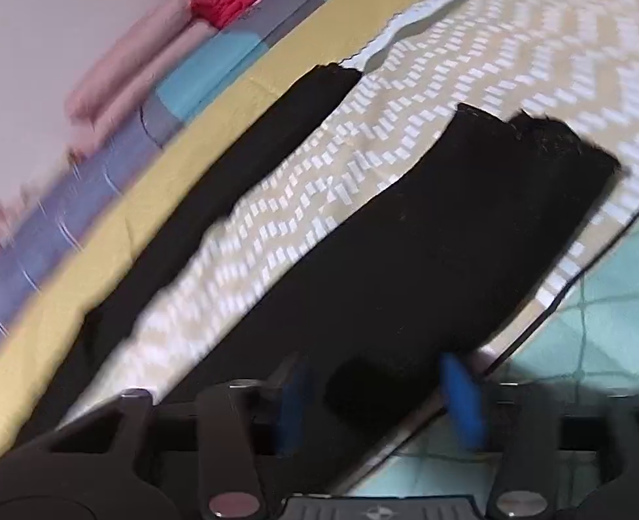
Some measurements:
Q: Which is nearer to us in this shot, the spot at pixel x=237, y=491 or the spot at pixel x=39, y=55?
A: It looks like the spot at pixel x=237, y=491 is nearer.
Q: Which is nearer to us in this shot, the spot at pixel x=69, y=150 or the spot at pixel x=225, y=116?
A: It looks like the spot at pixel x=225, y=116 is nearer.
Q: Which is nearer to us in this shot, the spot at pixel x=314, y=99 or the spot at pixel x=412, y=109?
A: It looks like the spot at pixel x=412, y=109 is nearer.
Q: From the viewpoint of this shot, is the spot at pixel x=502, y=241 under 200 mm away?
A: Yes
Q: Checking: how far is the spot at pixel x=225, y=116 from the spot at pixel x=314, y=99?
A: They're about 202 mm apart.
